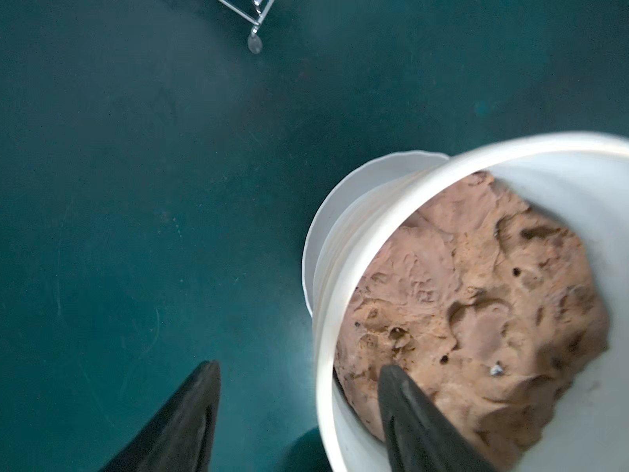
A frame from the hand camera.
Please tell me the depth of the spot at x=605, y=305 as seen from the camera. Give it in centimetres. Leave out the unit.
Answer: 17.0
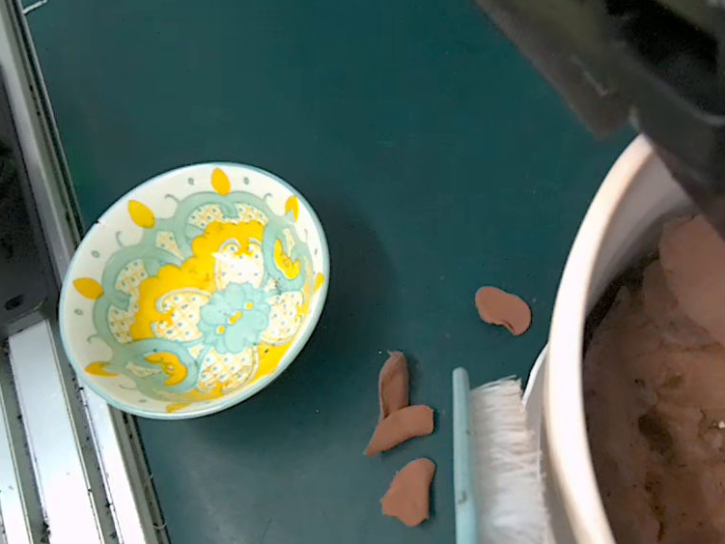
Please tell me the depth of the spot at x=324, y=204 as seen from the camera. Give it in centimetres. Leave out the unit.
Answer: 40.1
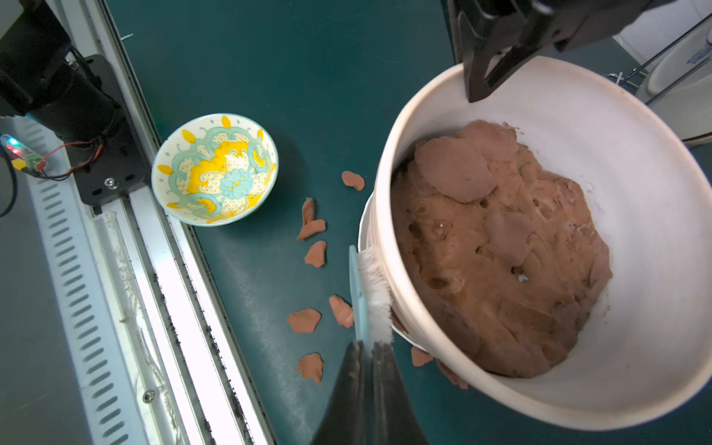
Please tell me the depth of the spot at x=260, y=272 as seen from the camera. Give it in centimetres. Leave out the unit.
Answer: 29.4
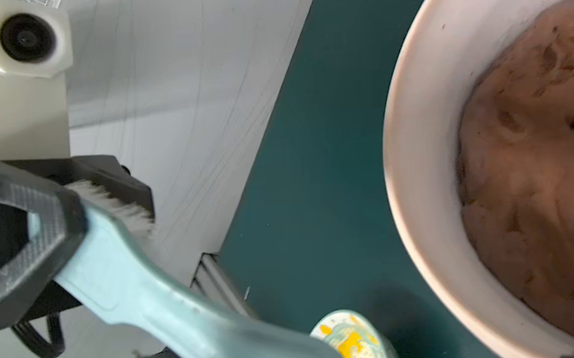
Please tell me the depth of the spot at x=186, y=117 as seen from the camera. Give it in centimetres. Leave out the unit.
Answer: 72.9
